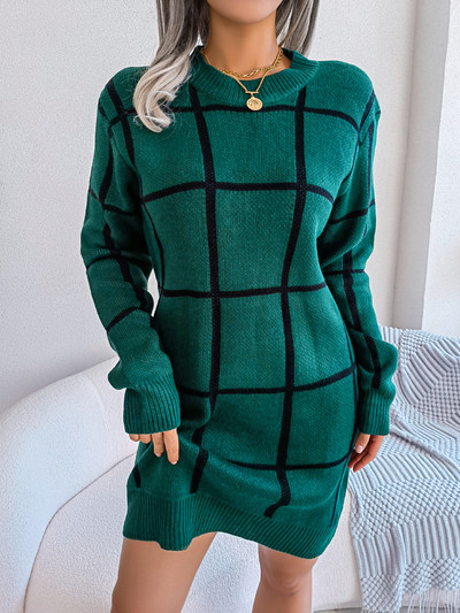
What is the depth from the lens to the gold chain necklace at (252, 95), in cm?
76.5
